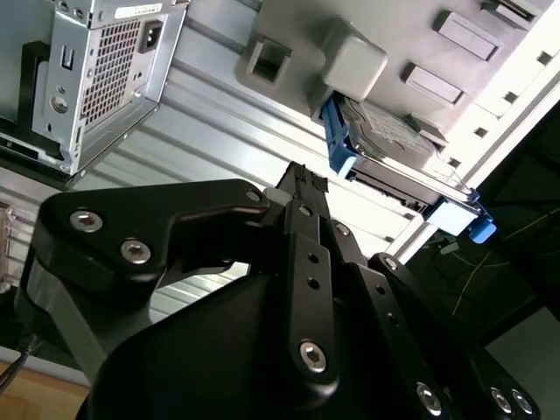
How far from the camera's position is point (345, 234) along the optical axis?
4.88 inches

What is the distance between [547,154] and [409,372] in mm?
1398

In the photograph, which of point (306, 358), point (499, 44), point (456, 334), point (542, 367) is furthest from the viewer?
point (542, 367)

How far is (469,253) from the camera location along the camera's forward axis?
1415 millimetres

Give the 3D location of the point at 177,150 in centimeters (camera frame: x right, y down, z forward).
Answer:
(-11.2, -6.3, 38.2)

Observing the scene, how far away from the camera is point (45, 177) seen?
0.210 m

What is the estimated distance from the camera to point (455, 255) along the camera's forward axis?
4.685 feet

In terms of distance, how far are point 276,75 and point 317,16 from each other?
6.3 centimetres

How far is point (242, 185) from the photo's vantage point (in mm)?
115

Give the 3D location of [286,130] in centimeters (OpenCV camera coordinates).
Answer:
(0.8, -8.1, 36.3)

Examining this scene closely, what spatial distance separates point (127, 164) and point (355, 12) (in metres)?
0.285

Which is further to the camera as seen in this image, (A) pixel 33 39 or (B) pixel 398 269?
(A) pixel 33 39

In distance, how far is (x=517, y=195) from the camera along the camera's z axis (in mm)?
1236

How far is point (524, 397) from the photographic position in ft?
0.273

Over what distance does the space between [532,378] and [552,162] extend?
1028mm

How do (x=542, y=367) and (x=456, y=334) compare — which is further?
(x=542, y=367)

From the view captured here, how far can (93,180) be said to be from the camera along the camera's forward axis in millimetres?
409

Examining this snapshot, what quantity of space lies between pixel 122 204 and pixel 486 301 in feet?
6.018

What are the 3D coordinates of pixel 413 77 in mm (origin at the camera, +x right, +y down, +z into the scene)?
(122, -119, 312)

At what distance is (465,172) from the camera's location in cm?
38.0

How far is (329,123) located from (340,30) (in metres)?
0.069

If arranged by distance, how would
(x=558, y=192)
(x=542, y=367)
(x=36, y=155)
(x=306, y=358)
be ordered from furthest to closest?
(x=542, y=367) > (x=558, y=192) > (x=36, y=155) > (x=306, y=358)

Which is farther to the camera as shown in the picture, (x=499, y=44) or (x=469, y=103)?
(x=469, y=103)
